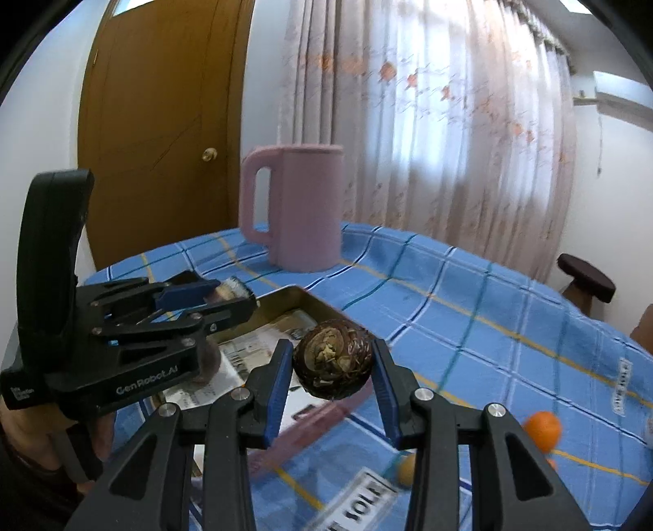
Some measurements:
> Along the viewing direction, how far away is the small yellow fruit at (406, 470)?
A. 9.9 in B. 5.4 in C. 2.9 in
B. 5.4 in
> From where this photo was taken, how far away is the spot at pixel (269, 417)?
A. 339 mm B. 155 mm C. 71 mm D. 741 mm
C. 71 mm
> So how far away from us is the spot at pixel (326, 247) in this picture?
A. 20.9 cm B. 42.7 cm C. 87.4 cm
B. 42.7 cm
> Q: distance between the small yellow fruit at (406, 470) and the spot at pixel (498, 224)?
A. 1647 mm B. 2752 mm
A. 1647 mm
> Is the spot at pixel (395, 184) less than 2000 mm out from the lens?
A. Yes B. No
A. Yes
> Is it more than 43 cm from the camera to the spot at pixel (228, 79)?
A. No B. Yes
B. Yes
